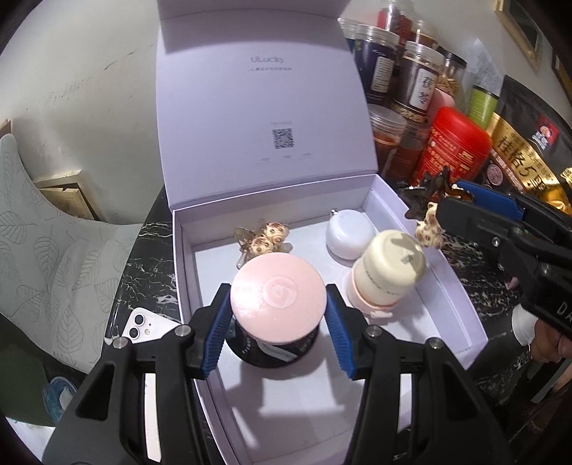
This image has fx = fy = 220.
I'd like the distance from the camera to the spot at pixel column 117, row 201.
about 55.4 centimeters
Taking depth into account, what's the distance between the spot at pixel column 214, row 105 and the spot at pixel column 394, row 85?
about 24.8 centimeters
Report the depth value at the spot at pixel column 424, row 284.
about 18.9 centimeters
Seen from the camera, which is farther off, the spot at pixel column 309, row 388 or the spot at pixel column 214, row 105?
the spot at pixel column 214, row 105
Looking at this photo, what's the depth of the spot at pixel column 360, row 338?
about 7.4 centimeters
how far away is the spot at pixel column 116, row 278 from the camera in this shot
about 46.1 centimeters
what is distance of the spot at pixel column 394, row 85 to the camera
about 23.0 centimeters
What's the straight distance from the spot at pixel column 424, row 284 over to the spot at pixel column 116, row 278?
about 65.5 centimeters
